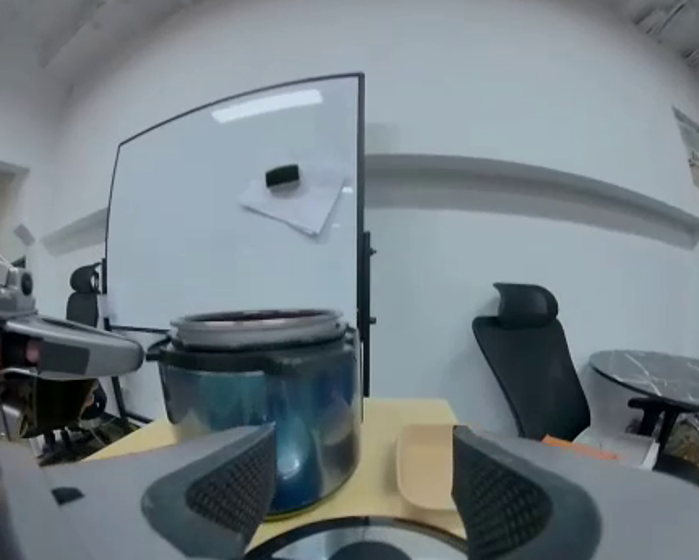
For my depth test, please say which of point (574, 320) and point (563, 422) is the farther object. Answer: point (574, 320)
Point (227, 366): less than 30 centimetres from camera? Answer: yes
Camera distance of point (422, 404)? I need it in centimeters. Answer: ~49.0 centimetres
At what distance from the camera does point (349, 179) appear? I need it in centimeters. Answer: ~71.2 centimetres
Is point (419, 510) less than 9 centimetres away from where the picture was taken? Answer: no
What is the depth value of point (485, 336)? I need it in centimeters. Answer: ~71.9 centimetres
